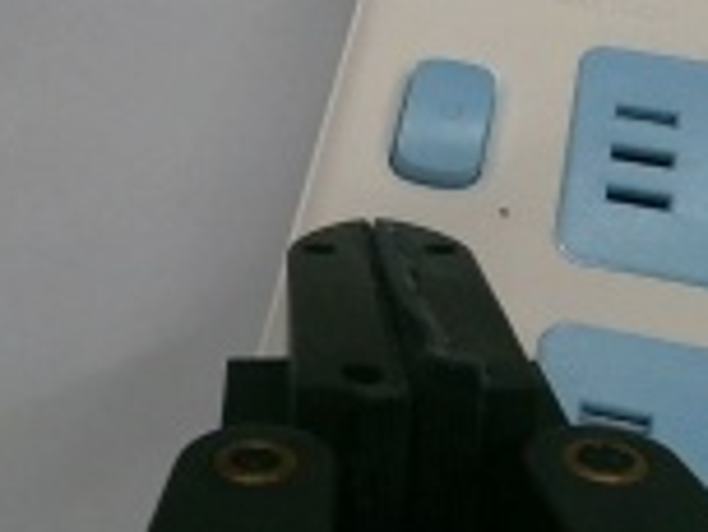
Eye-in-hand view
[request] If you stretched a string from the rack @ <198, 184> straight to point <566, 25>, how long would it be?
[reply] I can't answer that: there isn't a rack in the photo.
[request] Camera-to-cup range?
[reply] I can't spot any cup.
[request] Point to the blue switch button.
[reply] <446, 117>
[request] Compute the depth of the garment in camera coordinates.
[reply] The camera can't see the garment from here.
